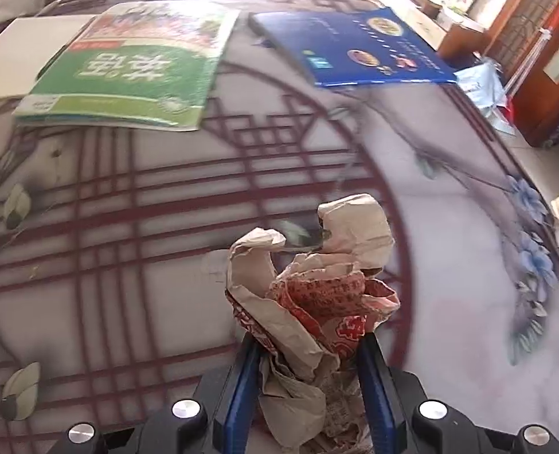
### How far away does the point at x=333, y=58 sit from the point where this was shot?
14.8 in.

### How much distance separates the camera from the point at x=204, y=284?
8.3 in.

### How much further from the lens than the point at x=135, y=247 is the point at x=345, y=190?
2.3 in.

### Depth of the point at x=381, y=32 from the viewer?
18.1 in.

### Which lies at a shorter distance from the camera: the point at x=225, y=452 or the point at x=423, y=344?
The point at x=225, y=452.

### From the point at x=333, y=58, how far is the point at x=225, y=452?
15.8 in.

